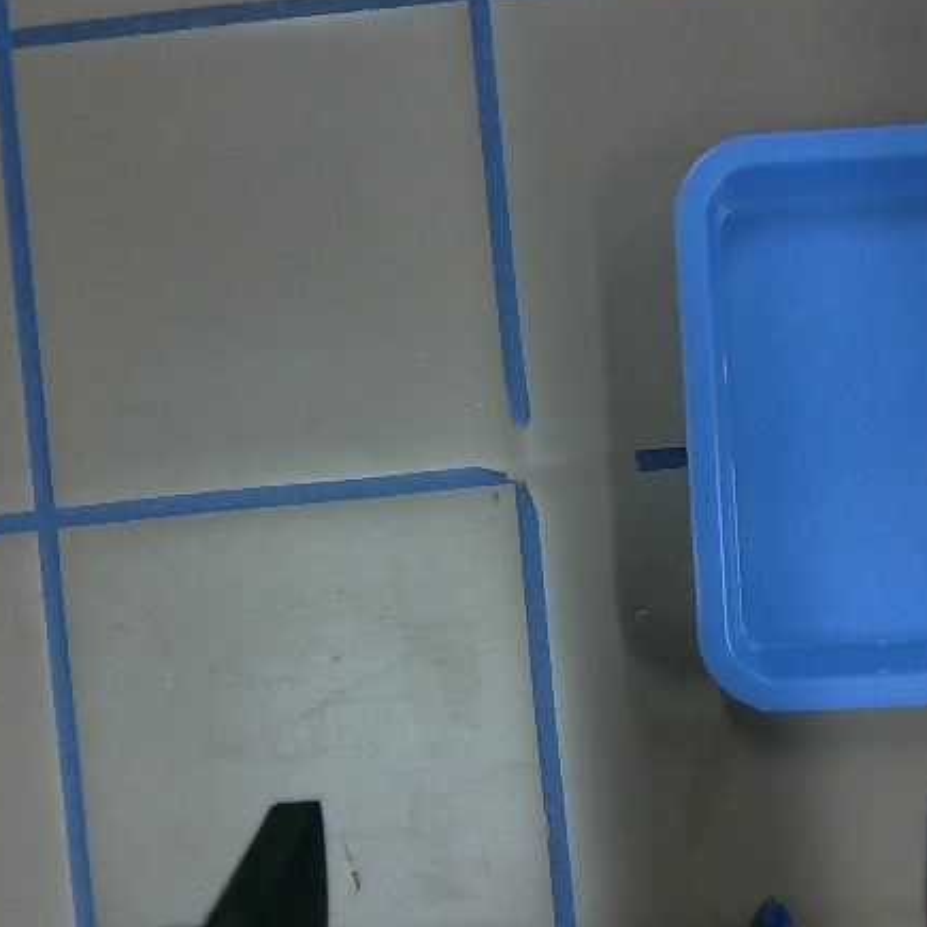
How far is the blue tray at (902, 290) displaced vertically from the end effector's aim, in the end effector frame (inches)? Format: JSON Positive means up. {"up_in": 4.0}
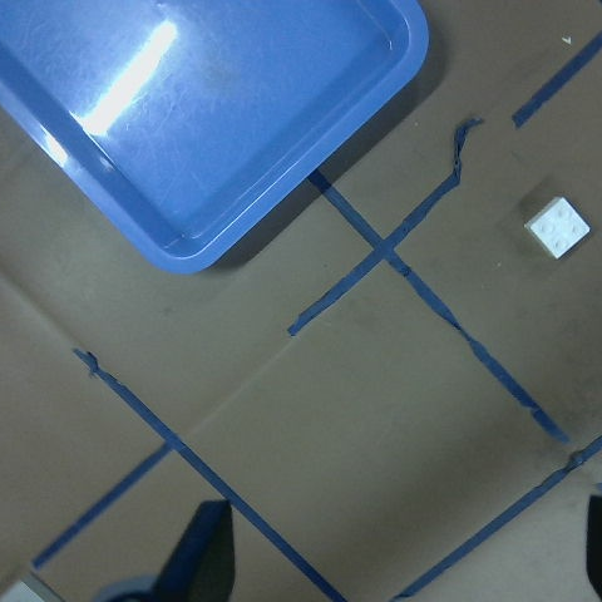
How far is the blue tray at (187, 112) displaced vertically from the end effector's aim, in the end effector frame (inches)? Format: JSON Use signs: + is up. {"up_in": 6.6}
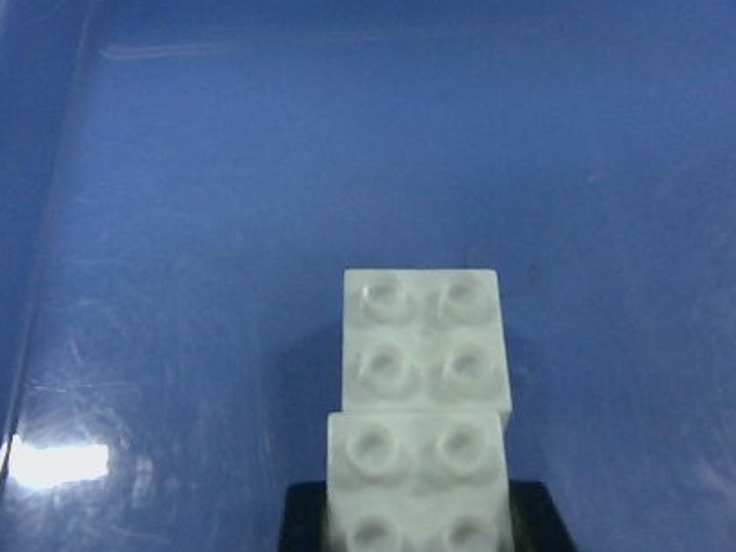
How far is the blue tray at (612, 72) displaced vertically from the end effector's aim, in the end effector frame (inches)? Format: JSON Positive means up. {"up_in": 3.7}
